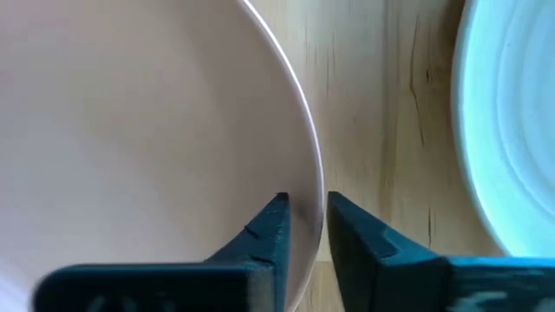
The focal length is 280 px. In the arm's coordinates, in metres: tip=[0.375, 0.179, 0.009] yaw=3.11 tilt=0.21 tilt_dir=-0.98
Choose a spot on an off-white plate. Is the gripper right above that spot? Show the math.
Off-white plate: at (159, 135)
Where the gripper would land: (310, 199)
Error right in the image ~ -0.064 m
Error up in the image ~ 0.025 m
Image right, in the arm's axes = (cos(yaw), sin(yaw)) = (cos(3.11), sin(3.11)) = (-1.000, 0.032)
Image up, in the arm's axes = (-sin(yaw), cos(yaw)) = (-0.032, -1.000)
Move = error right * image right + error up * image up = -0.064 * (-1.000, 0.032) + 0.025 * (-0.032, -1.000) = (0.063, -0.027) m
Target = tip + move = (0.375, 0.179) + (0.063, -0.027) = (0.438, 0.152) m
Length of the move = sqrt(0.063**2 + (-0.027)**2) = 0.069 m
Lined up (within 0.02 m)? 0.069 >= 0.02, so no
